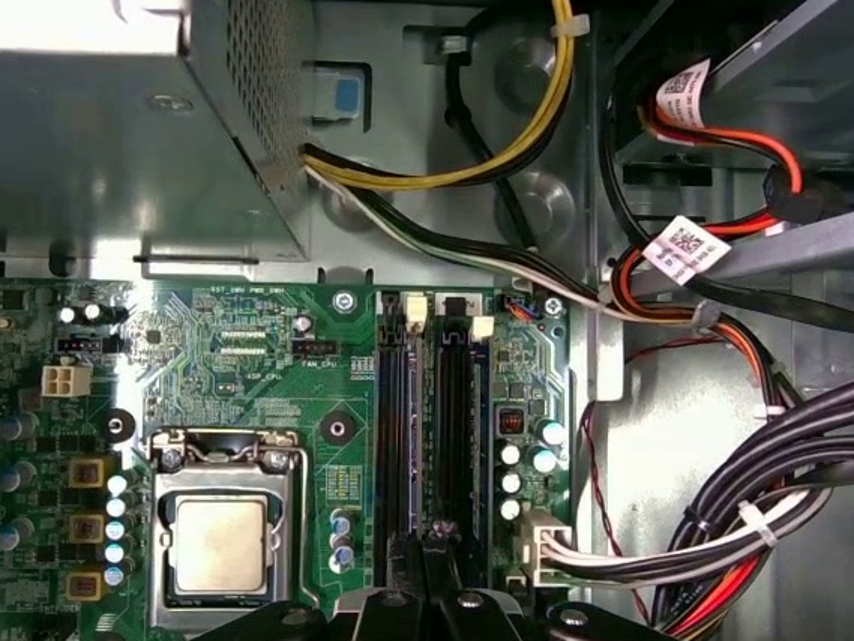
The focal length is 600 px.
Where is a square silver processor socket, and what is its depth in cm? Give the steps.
Location: (221, 532)
Opposite edges: (219, 496), (219, 595)
Apparent size = 595 - 496 = 99 px
Real size ≈ 3.3 cm
Distance = focal length · real size / apparent size = 600 · 3.3 / 99 = 20.0 cm
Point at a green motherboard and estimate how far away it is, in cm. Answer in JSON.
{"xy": [107, 434], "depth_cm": 20.1}
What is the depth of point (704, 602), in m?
0.156
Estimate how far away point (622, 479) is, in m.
0.222
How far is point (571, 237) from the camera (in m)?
0.221
